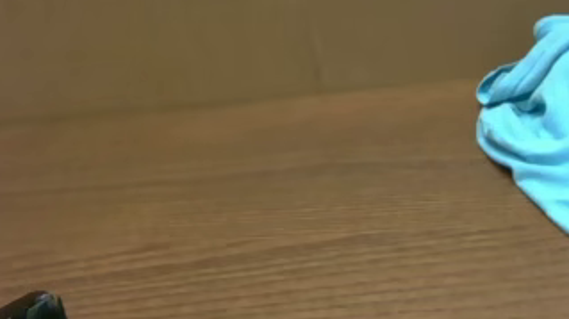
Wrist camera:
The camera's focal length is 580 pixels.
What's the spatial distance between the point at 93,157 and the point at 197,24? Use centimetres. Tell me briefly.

About 17.6 centimeters.

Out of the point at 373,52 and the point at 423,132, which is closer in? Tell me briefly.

The point at 423,132 is the nearer one.

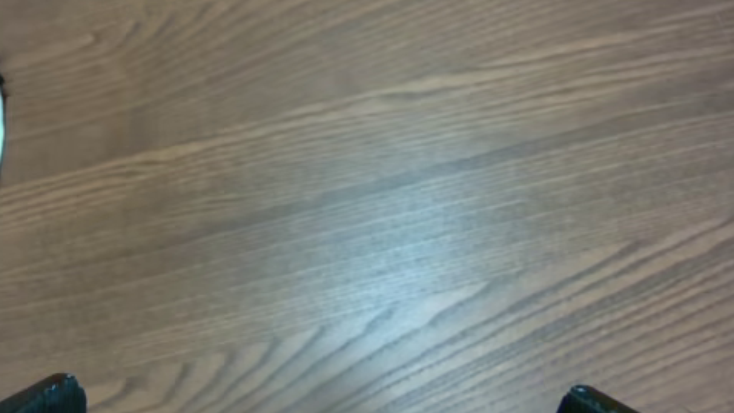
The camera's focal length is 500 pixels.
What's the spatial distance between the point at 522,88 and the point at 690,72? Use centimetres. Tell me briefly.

About 12.9 centimeters.

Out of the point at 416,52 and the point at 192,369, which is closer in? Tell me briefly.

The point at 192,369 is the nearer one.

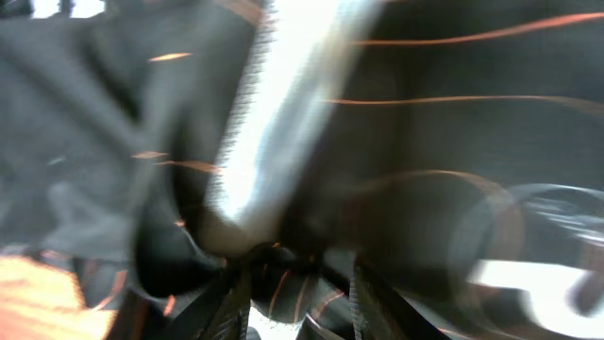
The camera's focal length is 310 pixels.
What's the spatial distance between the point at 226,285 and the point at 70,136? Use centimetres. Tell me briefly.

About 10.6 centimeters.

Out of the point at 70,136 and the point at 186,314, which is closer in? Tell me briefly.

The point at 186,314 is the nearer one.

